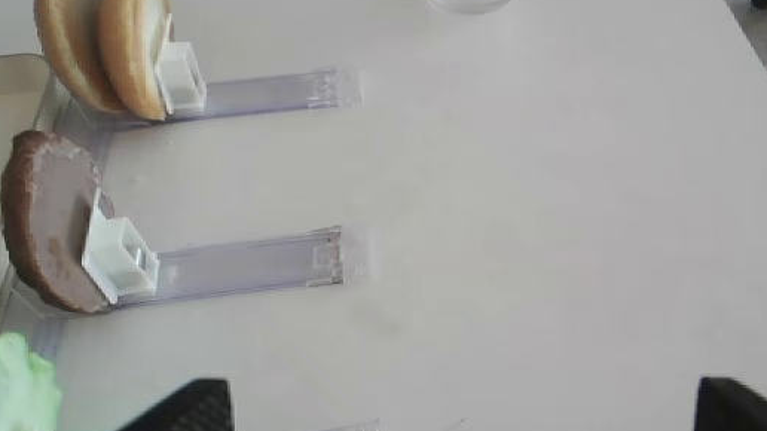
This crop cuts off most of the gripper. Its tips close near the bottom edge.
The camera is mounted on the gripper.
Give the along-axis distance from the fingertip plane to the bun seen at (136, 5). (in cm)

about 33.6 centimeters

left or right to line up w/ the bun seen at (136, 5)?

left

